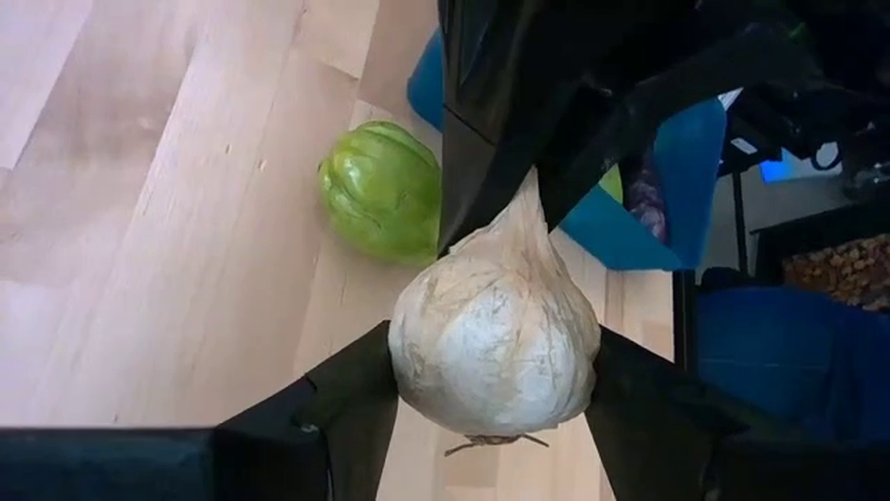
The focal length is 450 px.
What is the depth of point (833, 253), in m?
1.632
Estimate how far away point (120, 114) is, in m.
0.223
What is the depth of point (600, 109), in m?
0.093
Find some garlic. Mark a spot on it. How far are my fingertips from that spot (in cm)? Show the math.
Where the fingertips would meet: at (490, 334), depth: about 11.0 cm
Garlic: at (494, 334), depth: about 7.6 cm
Ahead = object depth - fingertip depth = 7.6 - 11.0 = -3.4 cm
Right of the fingertips: about -0.2 cm
Down from the fingertips: about -0.6 cm
Straight-line distance = sqrt(ahead^2 + right^2 + down^2) = sqrt((-3.4)^2 + (-0.2)^2 + (-0.6)^2) = 3.5 cm
